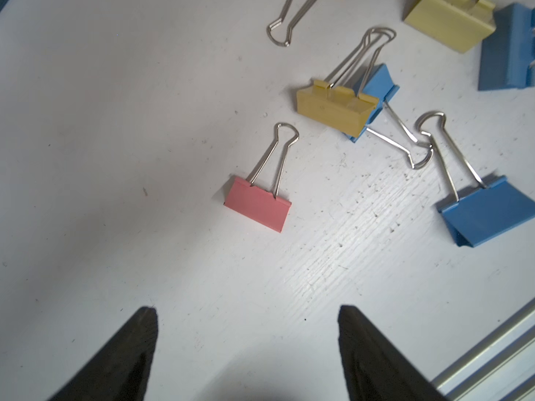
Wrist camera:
- Which side of the yellow clip at (451, 15) do I nudge, right or left, so it ends up farther from the middle of the image?
= left
- If a scanner bar swept this photo starting at its right side, which would it pass over sooner, the blue clip at (480, 215) or the pink clip at (248, 200)?
= the blue clip
- If the image were wrongly displayed as its mirror image, which way would one look from the blue clip at (480, 215) to find the pink clip at (248, 200), left or right?
= right
- If the yellow clip at (451, 15) were shoved to the left across the picture, would it head toward the middle or the edge?
= the middle
